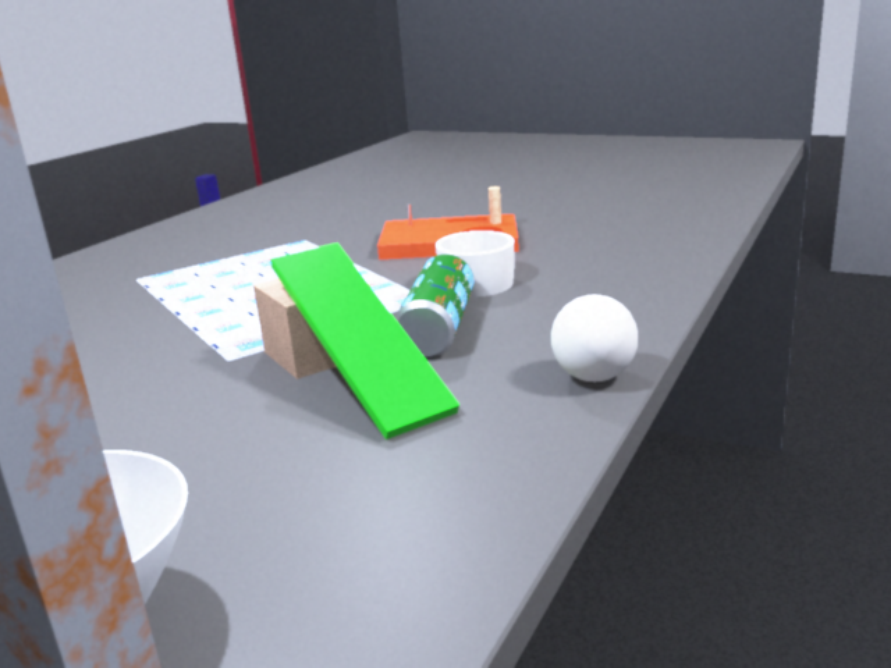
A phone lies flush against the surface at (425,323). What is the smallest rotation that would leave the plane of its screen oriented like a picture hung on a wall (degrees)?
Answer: 0
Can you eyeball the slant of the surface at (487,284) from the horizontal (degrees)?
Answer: 84
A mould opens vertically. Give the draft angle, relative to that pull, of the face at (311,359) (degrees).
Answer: 0
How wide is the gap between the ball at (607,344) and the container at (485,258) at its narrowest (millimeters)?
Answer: 178
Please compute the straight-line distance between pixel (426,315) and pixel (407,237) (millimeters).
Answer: 320
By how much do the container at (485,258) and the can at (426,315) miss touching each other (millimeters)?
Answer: 16
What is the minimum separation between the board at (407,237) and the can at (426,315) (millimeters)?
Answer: 154
